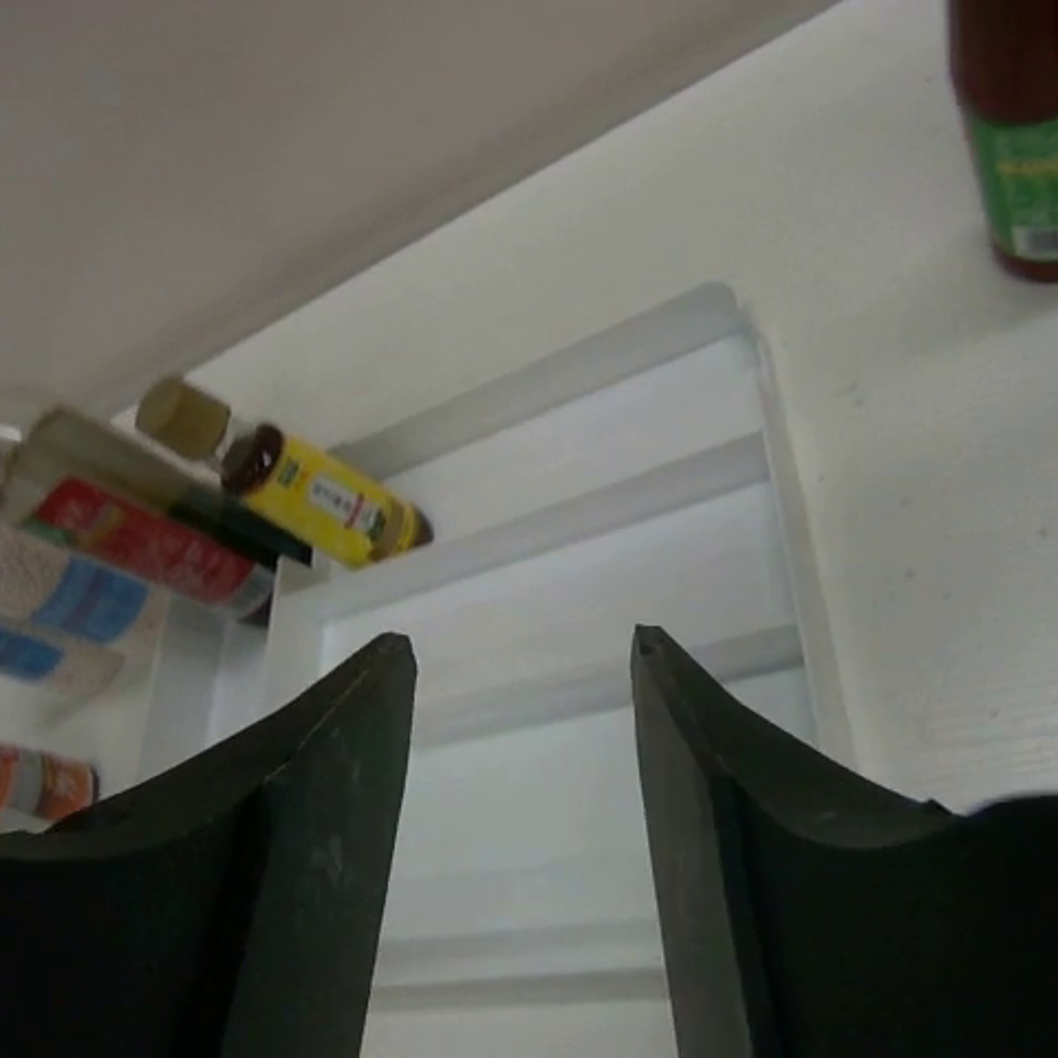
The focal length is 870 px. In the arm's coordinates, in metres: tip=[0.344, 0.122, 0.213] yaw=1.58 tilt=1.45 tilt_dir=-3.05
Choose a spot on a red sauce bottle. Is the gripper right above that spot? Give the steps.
Red sauce bottle: pixel (1048, 71)
Spot straight below the gripper: (854, 847)
Offset right in the image ≈ 0.125 m
Offset up in the image ≈ 0.185 m
Image right, in the arm's axes = (cos(yaw), sin(yaw)) = (cos(1.58), sin(1.58)) = (-0.009, 1.000)
Image up, in the arm's axes = (-sin(yaw), cos(yaw)) = (-1.000, -0.009)
Move = offset right × image right + offset up × image up = 0.125 × (-0.009, 1.000) + 0.185 × (-1.000, -0.009) = (-0.186, 0.123) m
New position = tip + move = (0.344, 0.122) + (-0.186, 0.123) = (0.158, 0.245) m
Distance to move = √((-0.186)² + 0.123²) = 0.223 m
Lined up (within 0.02 m)? 0.223 ≥ 0.02, so no
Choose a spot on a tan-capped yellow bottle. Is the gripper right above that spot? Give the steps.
Tan-capped yellow bottle: pixel (298, 486)
Spot straight below the gripper: (854, 847)
Offset right in the image ≈ -0.184 m
Offset up in the image ≈ 0.158 m
Image right, in the arm's axes = (cos(yaw), sin(yaw)) = (cos(1.58), sin(1.58)) = (-0.009, 1.000)
Image up, in the arm's axes = (-sin(yaw), cos(yaw)) = (-1.000, -0.009)
Move = offset right × image right + offset up × image up = -0.184 × (-0.009, 1.000) + 0.158 × (-1.000, -0.009) = (-0.156, -0.185) m
New position = tip + move = (0.344, 0.122) + (-0.156, -0.185) = (0.188, -0.063) m
Distance to move = √((-0.156)² + (-0.185)²) = 0.242 m
Lined up (within 0.02 m)? 0.242 ≥ 0.02, so no
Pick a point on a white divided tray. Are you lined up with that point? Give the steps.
White divided tray: pixel (602, 490)
Spot straight below the gripper: (854, 847)
Offset right in the image ≈ -0.070 m
Offset up in the image ≈ 0.150 m
Image right, in the arm's axes = (cos(yaw), sin(yaw)) = (cos(1.58), sin(1.58)) = (-0.009, 1.000)
Image up, in the arm's axes = (-sin(yaw), cos(yaw)) = (-1.000, -0.009)
Move = offset right × image right + offset up × image up = -0.070 × (-0.009, 1.000) + 0.150 × (-1.000, -0.009) = (-0.149, -0.071) m
New position = tip + move = (0.344, 0.122) + (-0.149, -0.071) = (0.195, 0.051) m
Distance to move = √((-0.149)² + (-0.071)²) = 0.165 m
Lined up (within 0.02 m)? 0.165 ≥ 0.02, so no
